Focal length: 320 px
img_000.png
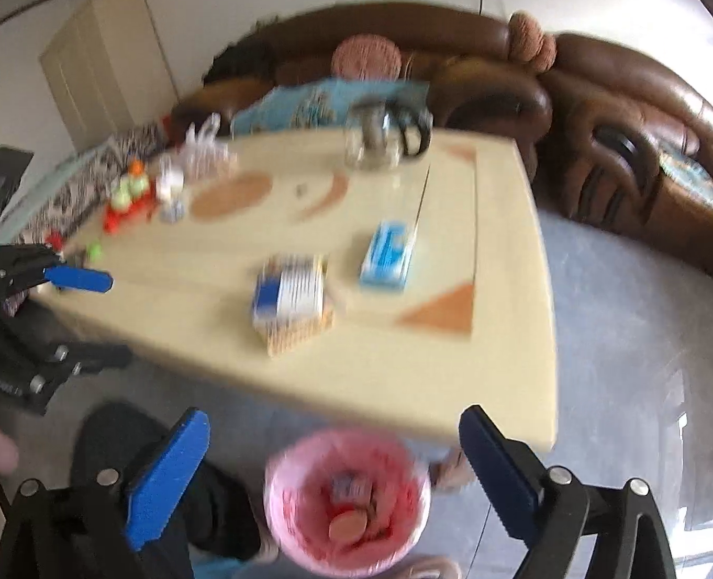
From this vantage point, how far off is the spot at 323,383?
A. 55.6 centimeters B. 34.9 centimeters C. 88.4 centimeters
B
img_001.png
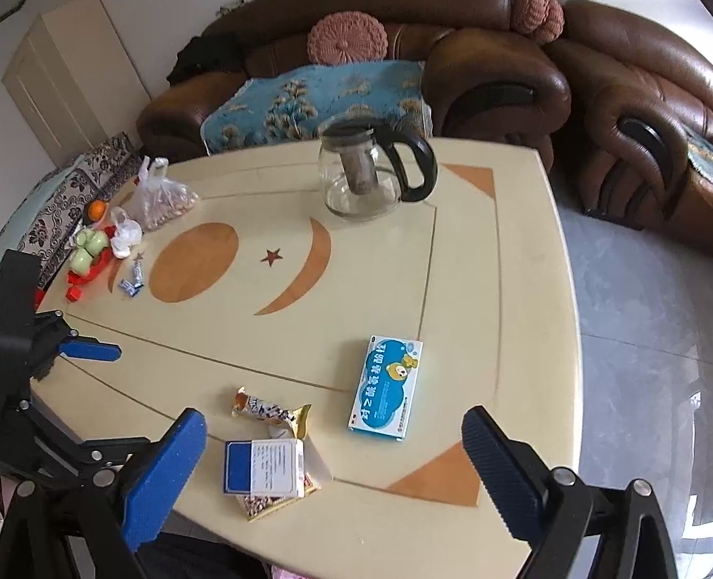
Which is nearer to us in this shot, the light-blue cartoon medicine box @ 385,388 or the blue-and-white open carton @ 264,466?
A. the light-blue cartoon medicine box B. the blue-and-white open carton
B
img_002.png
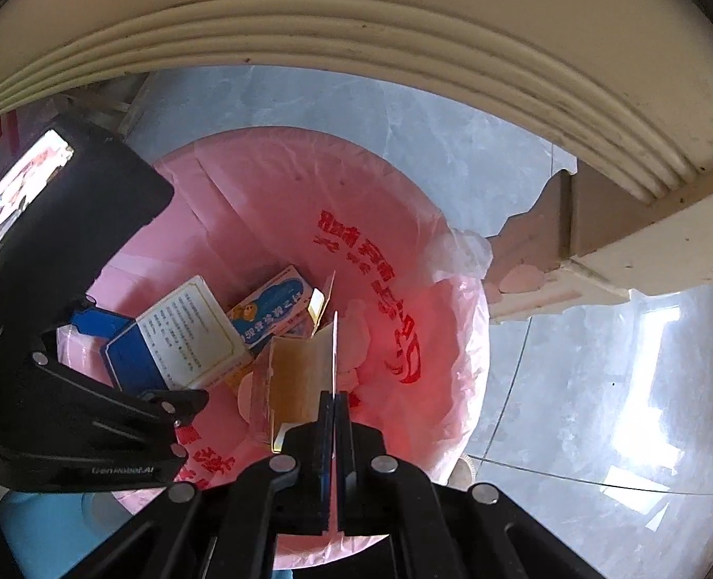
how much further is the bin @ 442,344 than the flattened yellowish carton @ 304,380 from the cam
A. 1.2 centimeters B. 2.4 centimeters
B
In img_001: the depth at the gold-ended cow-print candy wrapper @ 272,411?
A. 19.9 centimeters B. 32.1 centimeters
B
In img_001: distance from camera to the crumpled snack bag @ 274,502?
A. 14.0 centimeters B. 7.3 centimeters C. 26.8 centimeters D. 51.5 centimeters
C
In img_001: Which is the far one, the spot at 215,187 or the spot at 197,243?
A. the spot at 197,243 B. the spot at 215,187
B
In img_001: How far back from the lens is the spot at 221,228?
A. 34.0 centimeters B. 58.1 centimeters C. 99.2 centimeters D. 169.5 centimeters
B
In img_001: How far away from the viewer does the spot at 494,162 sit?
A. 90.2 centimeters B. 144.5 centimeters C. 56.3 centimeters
C
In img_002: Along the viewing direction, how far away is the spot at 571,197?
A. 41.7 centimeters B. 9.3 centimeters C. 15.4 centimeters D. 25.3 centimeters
C
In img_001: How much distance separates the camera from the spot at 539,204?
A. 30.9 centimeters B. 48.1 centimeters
B
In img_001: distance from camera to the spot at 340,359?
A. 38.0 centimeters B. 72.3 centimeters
A
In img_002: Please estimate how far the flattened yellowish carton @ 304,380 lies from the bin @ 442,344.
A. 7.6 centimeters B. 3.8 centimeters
A
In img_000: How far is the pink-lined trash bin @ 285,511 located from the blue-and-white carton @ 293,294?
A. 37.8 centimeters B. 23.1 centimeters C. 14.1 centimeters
A
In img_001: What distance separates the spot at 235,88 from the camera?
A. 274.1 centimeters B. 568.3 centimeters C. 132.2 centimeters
C
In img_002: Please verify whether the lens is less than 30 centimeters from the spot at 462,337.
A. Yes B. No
A
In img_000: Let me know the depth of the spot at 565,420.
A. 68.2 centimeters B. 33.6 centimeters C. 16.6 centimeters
A
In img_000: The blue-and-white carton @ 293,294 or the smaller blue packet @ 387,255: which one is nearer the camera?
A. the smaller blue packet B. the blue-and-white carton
B
